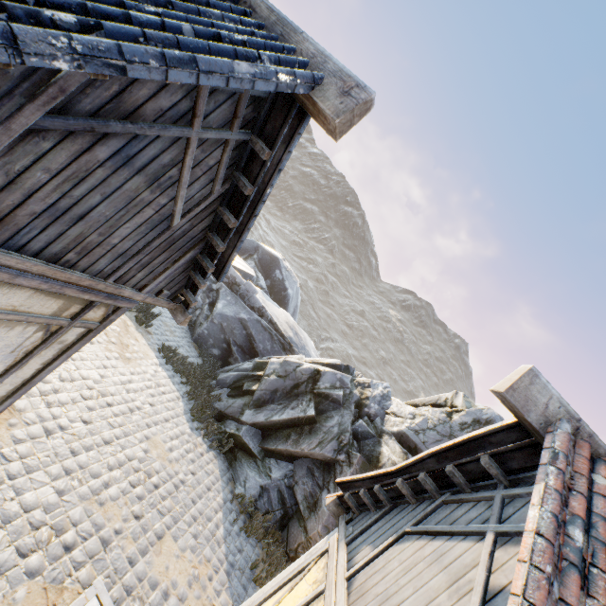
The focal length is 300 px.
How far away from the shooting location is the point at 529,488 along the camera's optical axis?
265cm

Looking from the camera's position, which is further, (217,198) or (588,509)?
(217,198)

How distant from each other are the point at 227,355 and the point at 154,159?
37.6ft

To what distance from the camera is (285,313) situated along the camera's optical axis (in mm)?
21672

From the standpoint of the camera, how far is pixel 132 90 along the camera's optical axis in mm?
2066

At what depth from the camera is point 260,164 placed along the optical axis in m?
3.12

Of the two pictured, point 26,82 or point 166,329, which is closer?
point 26,82

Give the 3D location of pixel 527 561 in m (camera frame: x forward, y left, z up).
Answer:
(1.68, -1.25, -1.43)

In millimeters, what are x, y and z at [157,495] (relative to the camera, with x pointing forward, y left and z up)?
(6043, 2899, -3843)

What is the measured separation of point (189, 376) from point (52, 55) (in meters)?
10.1

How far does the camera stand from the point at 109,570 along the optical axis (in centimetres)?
445

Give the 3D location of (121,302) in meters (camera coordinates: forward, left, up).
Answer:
(3.75, 2.24, 0.01)

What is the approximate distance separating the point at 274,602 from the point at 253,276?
56.9 feet

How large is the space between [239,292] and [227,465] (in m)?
8.19

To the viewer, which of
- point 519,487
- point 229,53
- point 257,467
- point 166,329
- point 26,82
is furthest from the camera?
point 166,329

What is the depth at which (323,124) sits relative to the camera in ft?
8.33

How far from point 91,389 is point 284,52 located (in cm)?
708

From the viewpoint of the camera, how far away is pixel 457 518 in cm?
300

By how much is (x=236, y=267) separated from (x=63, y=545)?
15407 millimetres

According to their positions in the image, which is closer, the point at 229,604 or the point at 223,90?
the point at 223,90

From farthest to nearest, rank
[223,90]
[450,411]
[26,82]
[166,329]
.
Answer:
[166,329] > [450,411] > [223,90] > [26,82]

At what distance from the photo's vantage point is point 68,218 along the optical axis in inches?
98.7

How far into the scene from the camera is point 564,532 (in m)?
1.90
